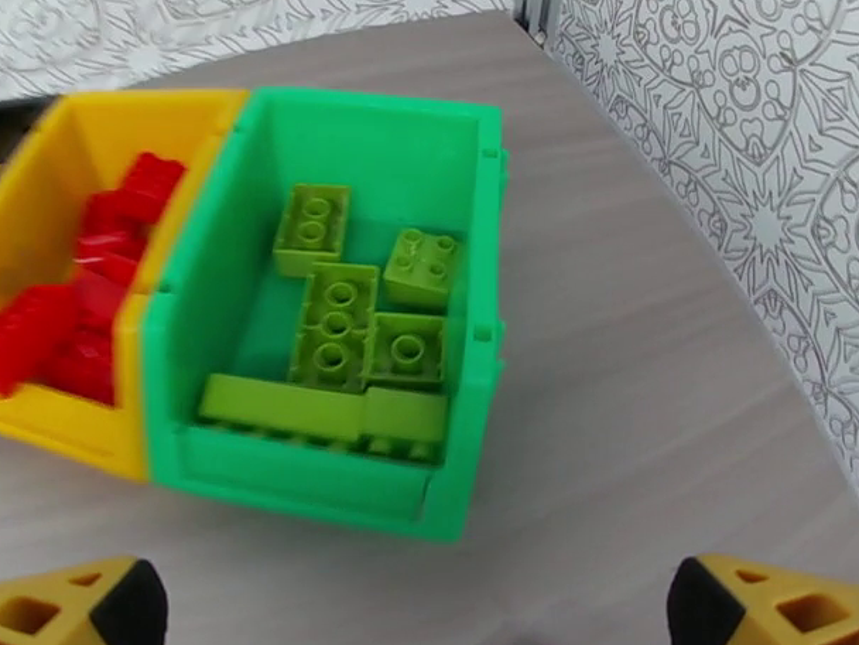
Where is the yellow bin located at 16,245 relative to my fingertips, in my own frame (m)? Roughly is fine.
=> 0.21 m left, 0.00 m up, 0.17 m forward
